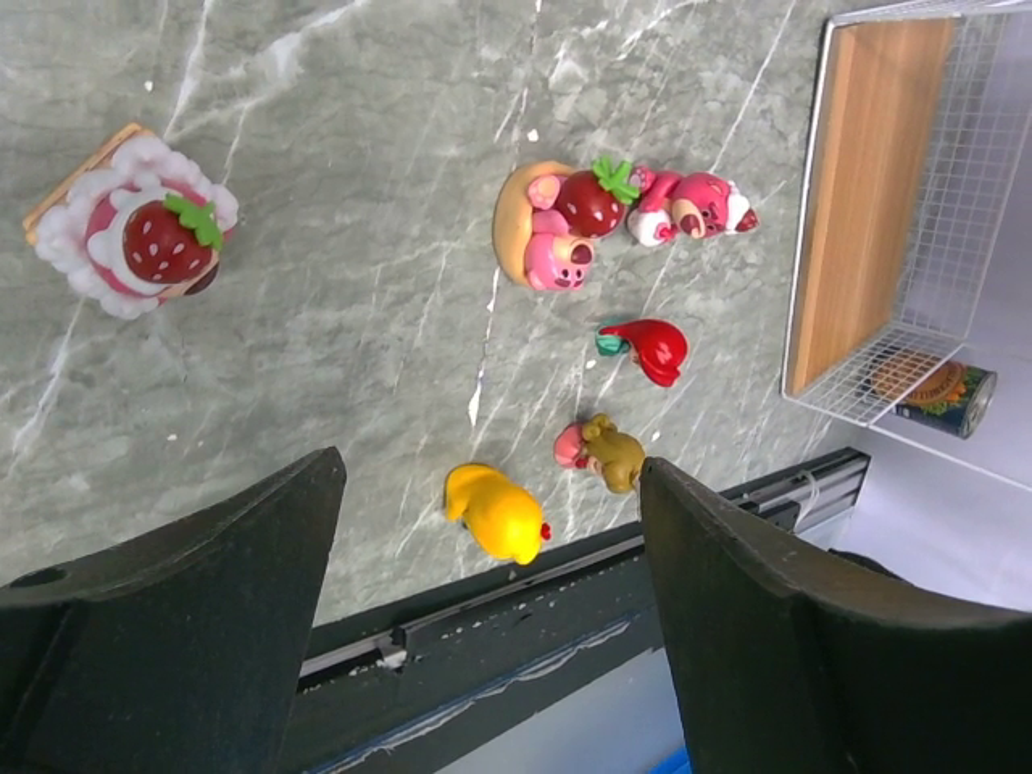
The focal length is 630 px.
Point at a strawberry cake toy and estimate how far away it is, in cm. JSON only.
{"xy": [137, 224], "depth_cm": 15.7}
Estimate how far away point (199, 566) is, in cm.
8.4
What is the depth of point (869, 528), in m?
0.815
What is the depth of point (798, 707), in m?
0.065
